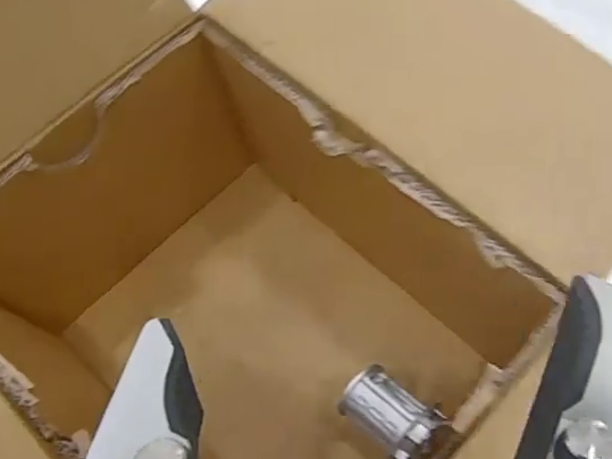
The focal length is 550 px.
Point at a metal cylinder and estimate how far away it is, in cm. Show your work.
Pixel: (374, 399)
Edges: (355, 378), (428, 449)
Size in the image = sqrt((428 - 355)**2 + (449 - 378)**2) = 102 px
Actual size ~ 6.8 cm
Distance from the camera = focal length * actual size / size in the image = 550 * 6.8 / 102 = 36.7 cm
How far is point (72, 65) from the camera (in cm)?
31.8
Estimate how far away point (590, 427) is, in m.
0.086
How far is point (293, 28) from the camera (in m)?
0.338
